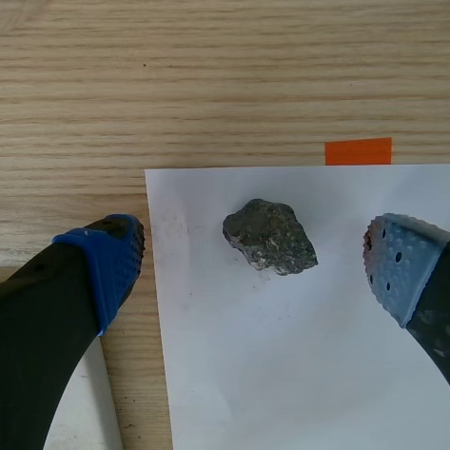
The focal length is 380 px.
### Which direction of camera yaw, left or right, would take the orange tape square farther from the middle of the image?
Left.

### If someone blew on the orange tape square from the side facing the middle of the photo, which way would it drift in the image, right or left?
Right.

